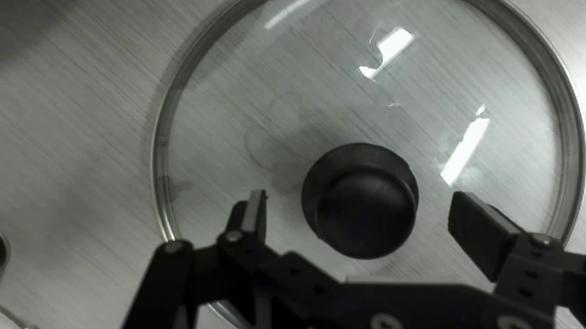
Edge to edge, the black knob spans 6 centimetres.
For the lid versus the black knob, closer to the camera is the black knob.
